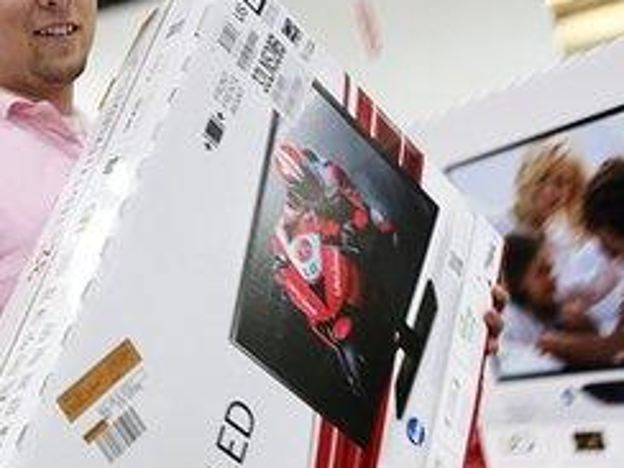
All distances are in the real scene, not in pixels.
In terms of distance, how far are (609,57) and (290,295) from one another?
0.58 m

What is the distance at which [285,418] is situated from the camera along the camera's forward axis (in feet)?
2.65

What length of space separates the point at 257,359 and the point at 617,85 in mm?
644

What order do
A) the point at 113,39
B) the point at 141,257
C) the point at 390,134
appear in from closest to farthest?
the point at 141,257 → the point at 390,134 → the point at 113,39

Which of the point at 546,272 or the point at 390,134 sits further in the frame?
the point at 546,272

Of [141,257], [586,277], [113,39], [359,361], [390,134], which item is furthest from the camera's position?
[113,39]

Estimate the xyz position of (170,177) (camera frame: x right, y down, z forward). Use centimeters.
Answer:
(-11, -4, 81)

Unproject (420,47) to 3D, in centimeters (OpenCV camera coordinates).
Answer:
(63, -110, 629)

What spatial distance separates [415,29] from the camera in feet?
20.6

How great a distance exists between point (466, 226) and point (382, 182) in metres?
0.17

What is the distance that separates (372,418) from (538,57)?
5.61 metres

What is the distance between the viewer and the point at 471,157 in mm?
1444

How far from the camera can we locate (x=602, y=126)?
1.26 m

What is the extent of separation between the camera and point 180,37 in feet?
2.99

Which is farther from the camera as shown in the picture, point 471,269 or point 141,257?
point 471,269

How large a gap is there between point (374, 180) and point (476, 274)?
0.19m

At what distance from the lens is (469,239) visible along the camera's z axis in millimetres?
1151

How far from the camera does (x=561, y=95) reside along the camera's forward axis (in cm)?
131

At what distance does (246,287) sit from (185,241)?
0.22ft

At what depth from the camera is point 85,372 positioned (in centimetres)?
69

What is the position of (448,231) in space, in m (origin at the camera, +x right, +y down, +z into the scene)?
(0.14, 0.00, 1.11)

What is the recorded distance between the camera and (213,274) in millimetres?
801

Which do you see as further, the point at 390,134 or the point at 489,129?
the point at 489,129
